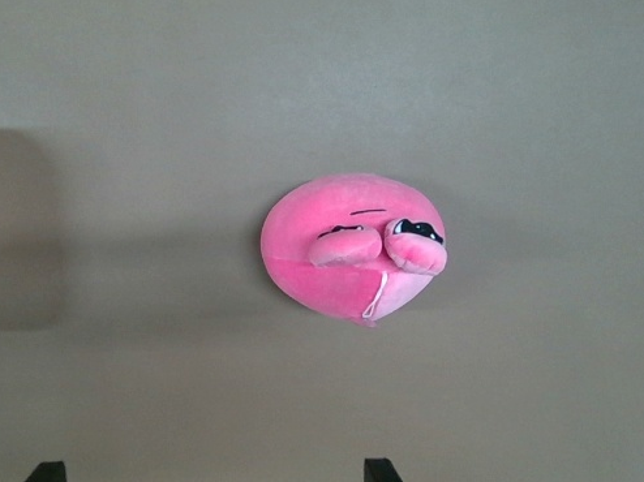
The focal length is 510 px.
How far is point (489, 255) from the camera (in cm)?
59.3
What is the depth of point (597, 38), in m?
0.527
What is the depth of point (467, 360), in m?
0.628
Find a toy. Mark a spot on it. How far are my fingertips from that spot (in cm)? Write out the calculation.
Where the fingertips would meet: pixel (216, 469), depth ≈ 16.4 cm
Toy: pixel (352, 241), depth ≈ 41.2 cm
Ahead = object depth - fingertip depth = 41.2 - 16.4 = 24.8 cm
Right of the fingertips ≈ 9.5 cm
Down from the fingertips ≈ -9.6 cm
Straight-line distance = √(ahead² + right² + down²) = √(24.8² + 9.5² + (-9.6)²) = 28.2 cm
